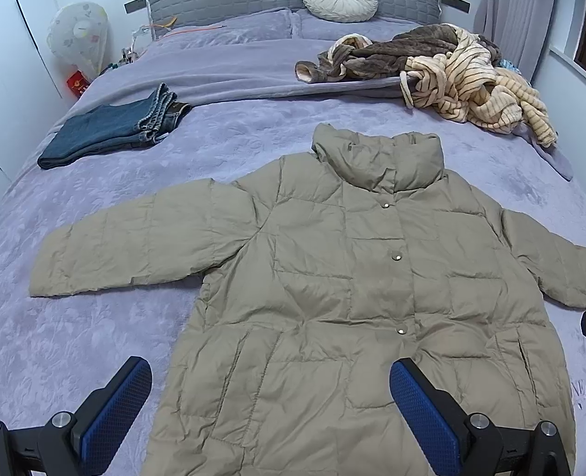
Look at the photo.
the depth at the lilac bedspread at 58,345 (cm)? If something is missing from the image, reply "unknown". 30.3
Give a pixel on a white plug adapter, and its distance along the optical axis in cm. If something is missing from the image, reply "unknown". unknown
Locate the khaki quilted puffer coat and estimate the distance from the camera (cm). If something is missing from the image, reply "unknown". 340,313, 33.6cm
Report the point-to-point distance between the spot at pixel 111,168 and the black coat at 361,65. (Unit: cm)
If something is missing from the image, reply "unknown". unknown
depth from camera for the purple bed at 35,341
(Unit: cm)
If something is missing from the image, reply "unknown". 30.1
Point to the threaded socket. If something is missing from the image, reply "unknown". unknown
